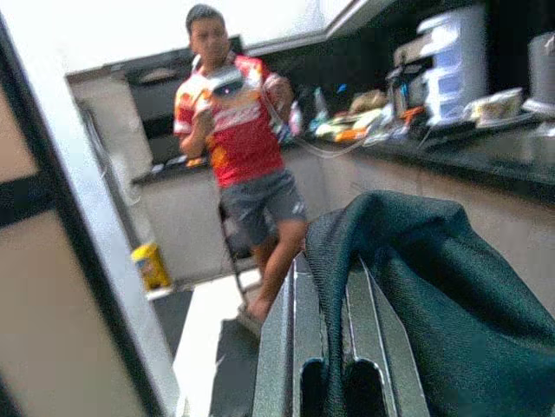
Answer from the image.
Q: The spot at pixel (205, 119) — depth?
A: 53 inches.
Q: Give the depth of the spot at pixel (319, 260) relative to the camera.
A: 4 inches.
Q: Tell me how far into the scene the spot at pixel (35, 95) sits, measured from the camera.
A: 35 inches.
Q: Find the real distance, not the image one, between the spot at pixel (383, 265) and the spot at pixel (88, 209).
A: 42 inches.
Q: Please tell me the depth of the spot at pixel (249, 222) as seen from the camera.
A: 60 inches.
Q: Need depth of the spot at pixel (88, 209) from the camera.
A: 39 inches.
